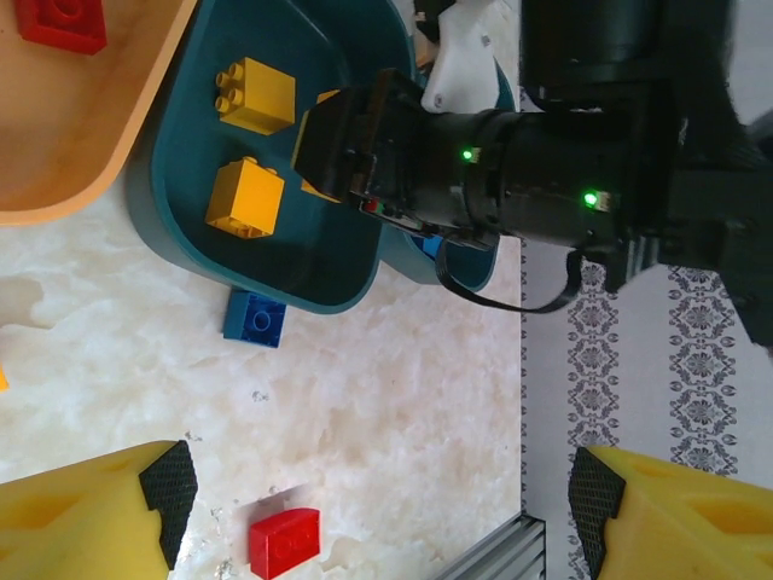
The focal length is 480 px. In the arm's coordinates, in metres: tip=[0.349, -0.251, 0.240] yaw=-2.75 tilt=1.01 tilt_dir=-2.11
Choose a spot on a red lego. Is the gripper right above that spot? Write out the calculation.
Red lego: pixel (283, 540)
Where the gripper would land: (27, 382)
Offset right in the picture ≈ 0.147 m
Offset up in the picture ≈ -0.117 m
Picture right, in the arm's axes = (cos(yaw), sin(yaw)) = (cos(-2.75), sin(-2.75)) = (-0.924, -0.382)
Picture up, in the arm's axes = (-sin(yaw), cos(yaw)) = (0.382, -0.924)
Move = offset right · picture right + offset up · picture up = 0.147 · (-0.924, -0.382) + (-0.117) · (0.382, -0.924) = (-0.181, 0.052) m
Target = tip + move = (0.349, -0.251) + (-0.181, 0.052) = (0.168, -0.199) m
Length of the move = √((-0.181)² + 0.052²) = 0.188 m
Lined up (within 0.02 m)? 0.188 ≥ 0.02, so no
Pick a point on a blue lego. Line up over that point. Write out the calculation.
Blue lego: pixel (254, 317)
Where the gripper would land: (27, 382)
Offset right in the picture ≈ 0.116 m
Offset up in the picture ≈ 0.035 m
Picture right, in the arm's axes = (cos(yaw), sin(yaw)) = (cos(-2.75), sin(-2.75)) = (-0.924, -0.382)
Picture up, in the arm's axes = (-sin(yaw), cos(yaw)) = (0.382, -0.924)
Move = offset right · picture right + offset up · picture up = 0.116 · (-0.924, -0.382) + 0.035 · (0.382, -0.924) = (-0.094, -0.077) m
Target = tip + move = (0.349, -0.251) + (-0.094, -0.077) = (0.255, -0.328) m
Length of the move = √((-0.094)² + (-0.077)²) = 0.122 m
Lined up to begin with (within 0.02 m)? 0.122 ≥ 0.02, so no
